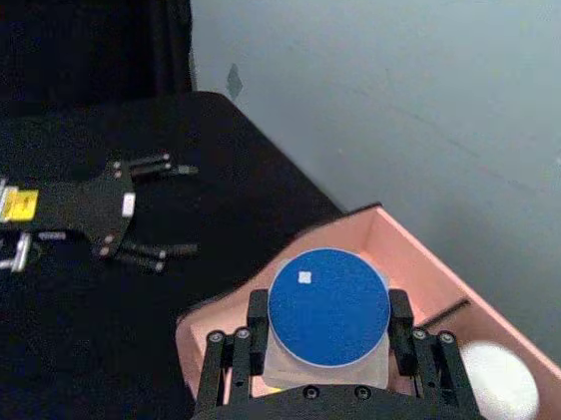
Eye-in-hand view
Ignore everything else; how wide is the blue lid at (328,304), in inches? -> 1.8 inches
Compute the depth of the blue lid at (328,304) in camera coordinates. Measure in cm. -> 14.9 centimetres
